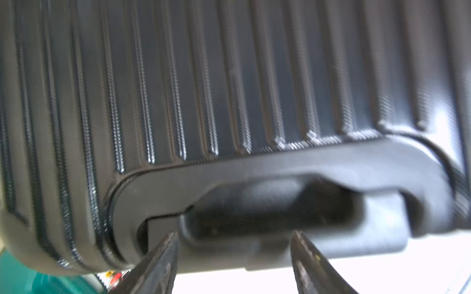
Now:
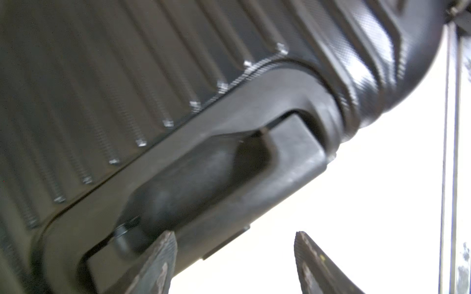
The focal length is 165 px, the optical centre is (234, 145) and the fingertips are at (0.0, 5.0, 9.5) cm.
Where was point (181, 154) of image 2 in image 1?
[275, 175]
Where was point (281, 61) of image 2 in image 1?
[420, 140]
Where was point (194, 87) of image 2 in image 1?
[321, 118]
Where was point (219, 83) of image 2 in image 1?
[347, 126]
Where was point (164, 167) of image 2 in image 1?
[254, 178]
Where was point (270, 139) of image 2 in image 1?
[363, 202]
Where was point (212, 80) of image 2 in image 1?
[341, 118]
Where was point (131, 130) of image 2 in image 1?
[243, 131]
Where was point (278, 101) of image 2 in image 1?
[393, 174]
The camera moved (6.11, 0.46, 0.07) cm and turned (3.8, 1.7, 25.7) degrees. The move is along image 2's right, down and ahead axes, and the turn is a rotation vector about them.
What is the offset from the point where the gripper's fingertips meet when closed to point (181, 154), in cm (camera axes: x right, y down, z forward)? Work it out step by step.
Same point in image 1: (275, 175)
Lens distortion: small
With the camera's turn undone = (275, 175) rotated by (-3.8, -1.7, -25.7) degrees = (282, 166)
Parallax in x = 282 - 181 = 101 px
Pixels from centre = 282 - 234 = 48 px
Depth = (focal length × move right - pixels from centre × move ahead) / parallax = (165 × 6.11 - 48 × 0.07) / 101 = (1008.15 - 3.36) / 101 = 1004.79 / 101 = 9.9 cm
Right of the camera = (x - centre x) × depth / focal length = (181 - 234) × 9.9 / 165 = -3.2 cm
Down from the camera = (y - centre y) × depth / focal length = (154 - 145) × 9.9 / 165 = 0.5 cm
Offset = (right, down, depth) - fingertips = (-3.2, 0.5, 9.9) - (0.0, 5.0, 9.5) = (-3.2, -4.5, 0.4) cm
Would the fingertips close on that exact spot? no
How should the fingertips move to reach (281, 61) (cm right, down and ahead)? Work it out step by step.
Same point in image 1: (420, 140)
Lens distortion: small
With the camera's turn undone = (420, 140) rotated by (-3.8, -1.7, -25.7) degrees = (390, 75)
Parallax in x = 390 - 281 = 109 px
Pixels from centre = 390 - 234 = 156 px
Depth = (focal length × move right - pixels from centre × move ahead) / parallax = (165 × 6.11 - 156 × 0.07) / 109 = (1008.15 - 10.92) / 109 = 997.23 / 109 = 9.1 cm
Right of the camera ≈ 2.7 cm
Down from the camera ≈ -4.4 cm
Offset = (right, down, depth) - fingertips = (2.7, -4.4, 9.1) - (0.0, 5.0, 9.5) = (2.7, -9.4, -0.4) cm
Would the fingertips close on that exact spot? no
